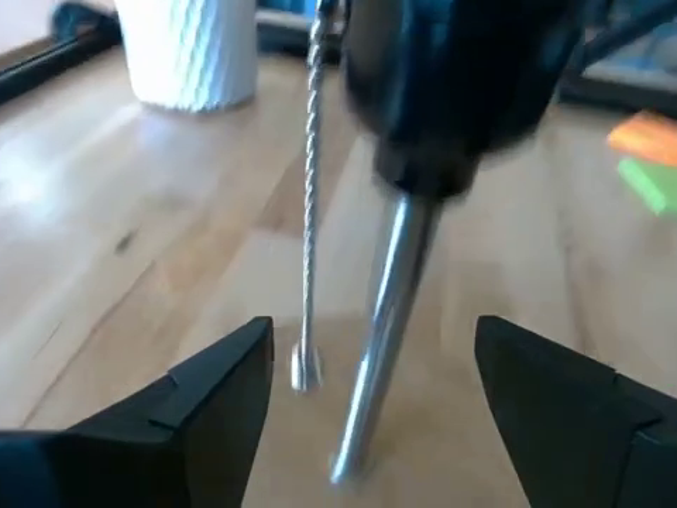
> Depth comparison between point (470,385) and point (488,273): which is farther? Tell me briefly.
point (488,273)
> Depth comparison between point (421,460) and point (278,268): which is farther? Tell me briefly.
point (278,268)
> Depth comparison between point (402,123) and point (21,144): which is farther? Tell me briefly.
point (21,144)
> Checking: how far is point (426,102) from my camera right now? (in mm) Tell me briefly.
Around 88 mm.
> How far is point (421,460) away from point (426,102)? (in mm) Tell me briefly.
Straight line: 169 mm.
> what's the real distance point (488,273) to point (21,144)
(in mm) Tell me briefly.
Close to 376 mm.
